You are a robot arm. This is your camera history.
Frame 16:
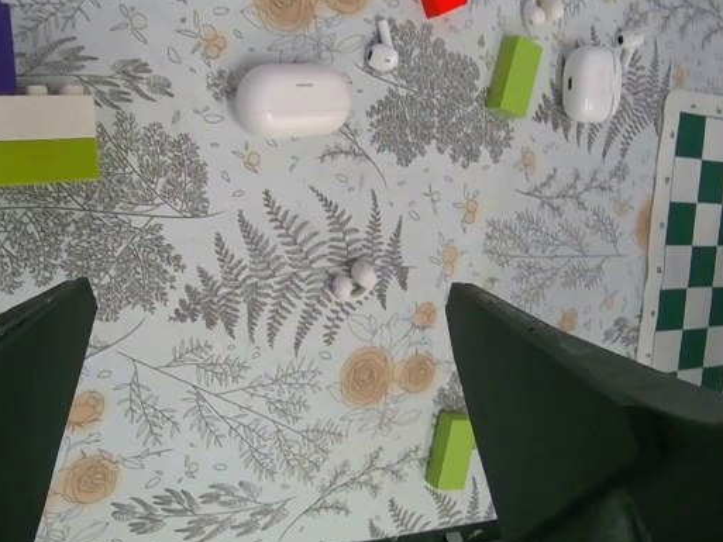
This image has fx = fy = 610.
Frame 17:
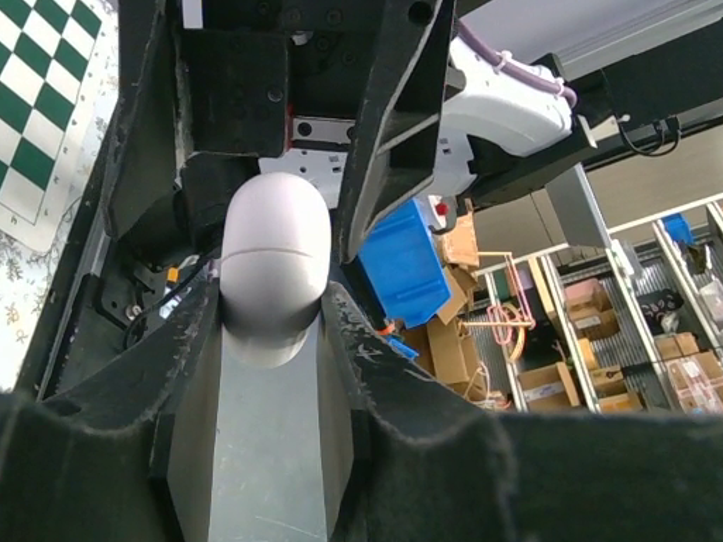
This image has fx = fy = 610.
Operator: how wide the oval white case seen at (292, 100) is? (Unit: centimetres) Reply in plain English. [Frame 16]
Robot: Width-wise, the oval white case seen at (292, 100) comes in at 3.9 cm.
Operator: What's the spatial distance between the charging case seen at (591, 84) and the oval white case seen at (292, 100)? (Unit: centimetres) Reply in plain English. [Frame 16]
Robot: The oval white case seen at (292, 100) lies at a distance from the charging case seen at (591, 84) of about 23.2 cm.
